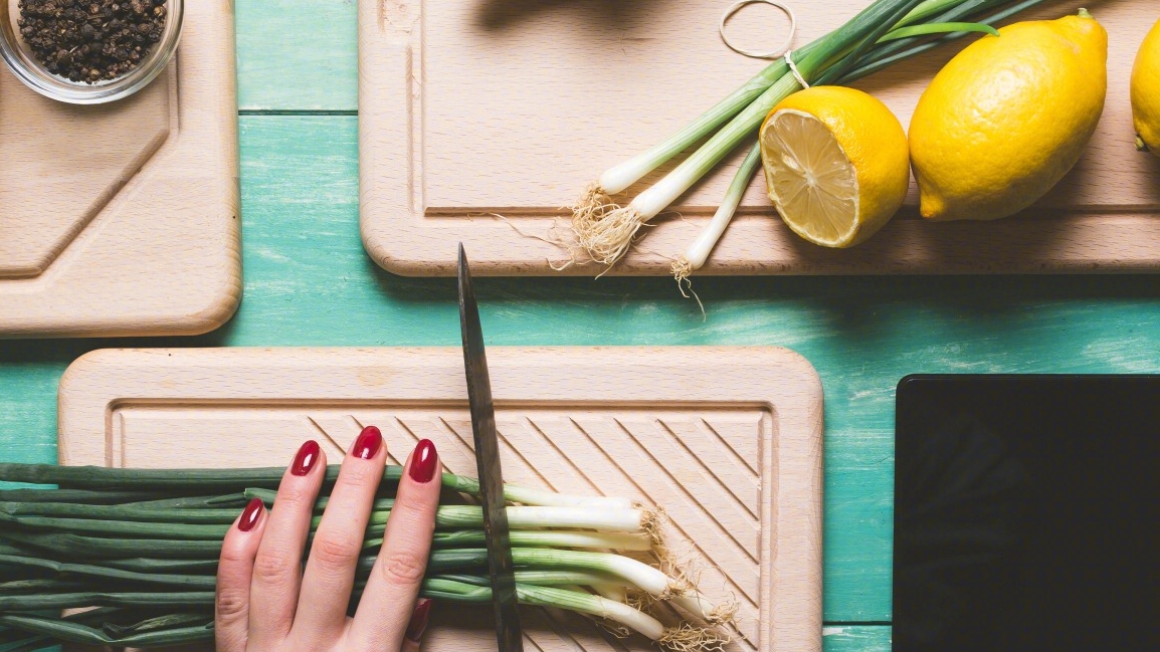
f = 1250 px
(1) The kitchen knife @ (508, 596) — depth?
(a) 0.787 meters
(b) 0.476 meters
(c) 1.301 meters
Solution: b
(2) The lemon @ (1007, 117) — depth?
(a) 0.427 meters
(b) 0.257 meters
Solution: a
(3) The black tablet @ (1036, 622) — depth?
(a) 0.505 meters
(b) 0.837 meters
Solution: a
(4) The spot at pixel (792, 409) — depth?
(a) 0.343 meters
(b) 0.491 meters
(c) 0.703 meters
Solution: b
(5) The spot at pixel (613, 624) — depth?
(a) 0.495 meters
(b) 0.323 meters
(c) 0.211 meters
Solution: a
